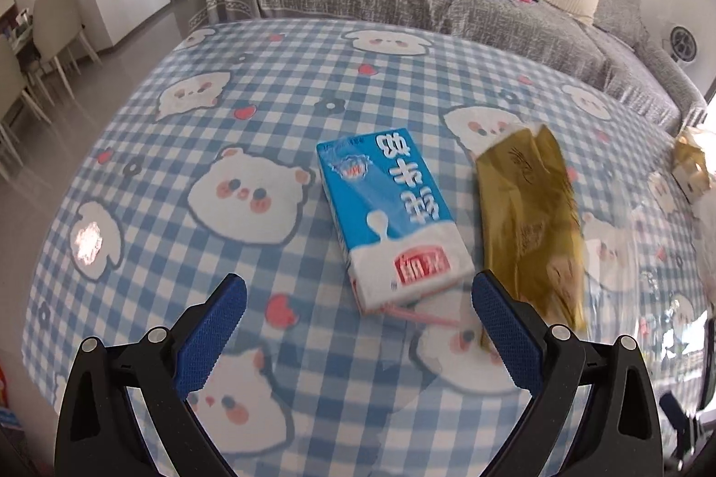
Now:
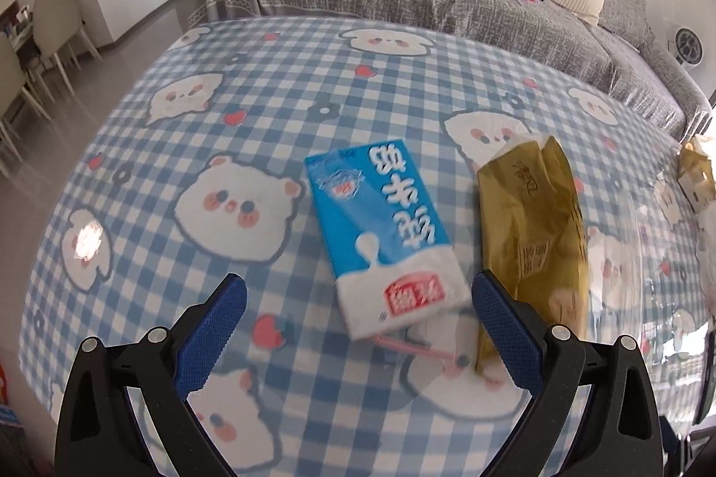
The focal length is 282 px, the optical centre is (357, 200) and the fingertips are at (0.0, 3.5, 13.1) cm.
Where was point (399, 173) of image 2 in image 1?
[404, 158]
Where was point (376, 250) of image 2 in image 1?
[385, 225]
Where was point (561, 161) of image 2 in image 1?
[553, 147]
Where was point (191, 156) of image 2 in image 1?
[202, 149]
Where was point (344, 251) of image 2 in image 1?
[356, 227]
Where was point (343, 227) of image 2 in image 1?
[354, 205]
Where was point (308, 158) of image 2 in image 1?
[320, 145]
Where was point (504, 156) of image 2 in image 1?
[500, 144]
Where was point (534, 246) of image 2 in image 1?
[530, 226]
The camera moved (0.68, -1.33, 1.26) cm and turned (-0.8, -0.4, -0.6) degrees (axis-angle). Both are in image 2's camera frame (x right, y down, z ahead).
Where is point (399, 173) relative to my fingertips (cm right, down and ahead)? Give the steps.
Same point in image 1: (404, 158)
Lens distortion: small
Without the rotation = (404, 158) rotated by (0.8, 0.4, 0.6) degrees = (407, 154)
Parallax in y = 154 - 173 = -19 px
Pixels from centre = 154 - 200 = -46 px
Depth = (focal length × move down - pixels from centre × move ahead) / parallax = (282 × (-1.33) - (-46) × 1.26) / (-19) = (-375.06 - (-57.96)) / (-19) = -317.1 / (-19) = 16.7 cm
Right of the camera = (x - centre x) × depth / focal length = (399 - 357) × 16.7 / 282 = 2.5 cm
Down from the camera = (y - centre y) × depth / focal length = (173 - 200) × 16.7 / 282 = -1.6 cm
From the fingertips = (right, down, depth) - fingertips = (2.5, -1.6, 16.7) - (0.0, 3.5, 13.1) = (2.5, -5.1, 3.6) cm
Between the fingers? no
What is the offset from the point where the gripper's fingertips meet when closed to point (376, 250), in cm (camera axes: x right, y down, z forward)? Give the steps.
Same point in image 1: (385, 225)
Lens distortion: small
Without the rotation = (385, 225) rotated by (0.8, 0.4, 0.6) degrees = (387, 221)
Parallax in y = 221 - 250 = -29 px
Pixels from centre = 221 - 200 = 21 px
Depth = (focal length × move down - pixels from centre × move ahead) / parallax = (282 × (-1.33) - 21 × 1.26) / (-29) = (-375.06 - 26.46) / (-29) = -401.52 / (-29) = 13.8 cm
Right of the camera = (x - centre x) × depth / focal length = (376 - 357) × 13.8 / 282 = 0.9 cm
Down from the camera = (y - centre y) × depth / focal length = (250 - 200) × 13.8 / 282 = 2.4 cm
From the fingertips = (right, down, depth) - fingertips = (0.9, 2.4, 13.8) - (0.0, 3.5, 13.1) = (0.9, -1.1, 0.7) cm
Between the fingers? maybe
